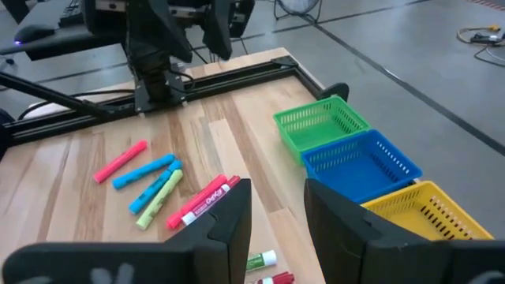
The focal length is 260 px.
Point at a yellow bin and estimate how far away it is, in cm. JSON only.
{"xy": [418, 207], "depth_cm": 39.6}
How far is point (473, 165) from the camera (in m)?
1.482
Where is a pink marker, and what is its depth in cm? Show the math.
Pixel: (139, 147)
Edge pixels: (95, 180), (146, 142)
Size in pixels = √((146 - 95)² + (180 - 142)²) = 64 px
Physical size ≈ 12.0 cm
Distance = focal length × physical size / size in pixels = 260 × 12.0 / 64 = 48.8 cm
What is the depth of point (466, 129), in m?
1.686
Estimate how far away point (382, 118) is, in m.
1.827
